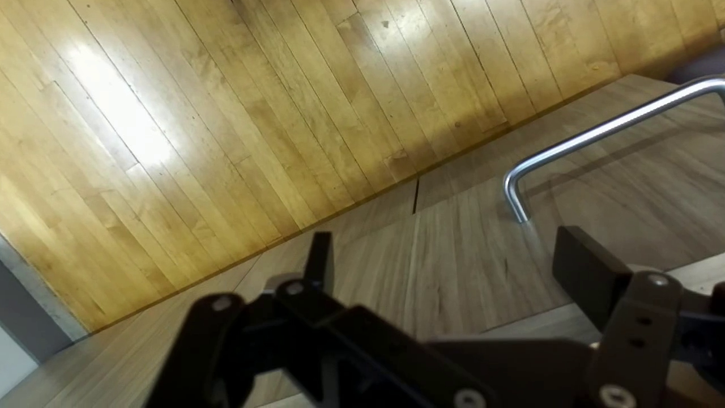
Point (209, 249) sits 1.149m from the camera.
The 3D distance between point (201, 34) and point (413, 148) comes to 0.541m.
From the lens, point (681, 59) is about 0.811m away.
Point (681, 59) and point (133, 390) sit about 1.154m from each other.
